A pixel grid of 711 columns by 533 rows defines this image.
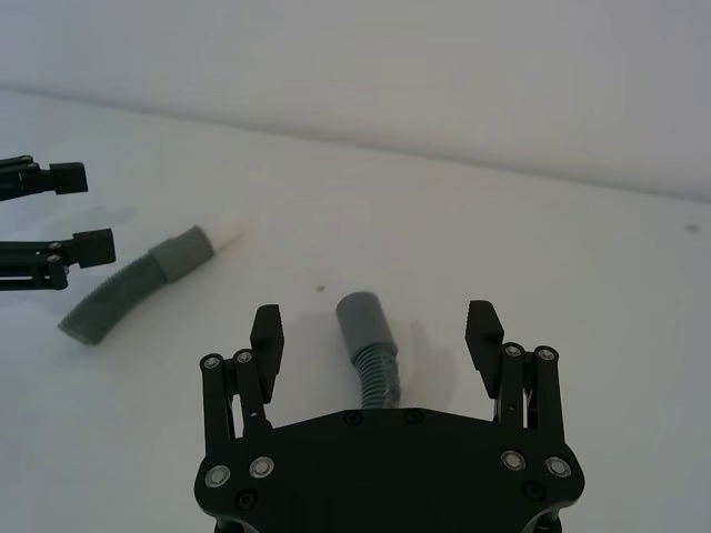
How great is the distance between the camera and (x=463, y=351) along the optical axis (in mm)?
250

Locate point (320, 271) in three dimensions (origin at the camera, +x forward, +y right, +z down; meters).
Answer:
(0.292, -0.025, 0.003)

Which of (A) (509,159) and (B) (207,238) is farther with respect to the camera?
(A) (509,159)

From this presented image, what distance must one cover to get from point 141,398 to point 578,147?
0.358 m

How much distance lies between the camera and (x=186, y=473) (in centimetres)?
21.3

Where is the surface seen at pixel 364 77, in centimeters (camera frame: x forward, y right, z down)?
(37.2, 0.6, -16.2)

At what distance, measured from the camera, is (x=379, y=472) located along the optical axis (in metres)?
0.101

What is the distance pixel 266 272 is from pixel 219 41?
24.3cm

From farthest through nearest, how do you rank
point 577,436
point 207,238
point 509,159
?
point 509,159
point 207,238
point 577,436

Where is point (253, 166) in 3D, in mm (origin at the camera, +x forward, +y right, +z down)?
(374, -89, -86)

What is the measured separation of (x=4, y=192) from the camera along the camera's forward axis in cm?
23.5

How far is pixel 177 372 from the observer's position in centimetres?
24.9

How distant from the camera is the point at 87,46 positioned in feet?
1.467

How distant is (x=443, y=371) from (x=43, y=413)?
221 mm

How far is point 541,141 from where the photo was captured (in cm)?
35.6

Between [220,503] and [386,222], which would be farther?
[386,222]

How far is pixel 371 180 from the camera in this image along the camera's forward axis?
1.167 ft

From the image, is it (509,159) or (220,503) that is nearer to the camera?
(220,503)

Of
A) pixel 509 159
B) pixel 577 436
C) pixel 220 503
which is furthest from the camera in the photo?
pixel 509 159

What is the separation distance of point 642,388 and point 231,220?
28.3cm

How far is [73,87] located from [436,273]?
18.63 inches

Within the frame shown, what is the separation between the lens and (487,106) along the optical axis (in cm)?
35.1

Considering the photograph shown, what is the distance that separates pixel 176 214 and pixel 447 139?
0.235 metres
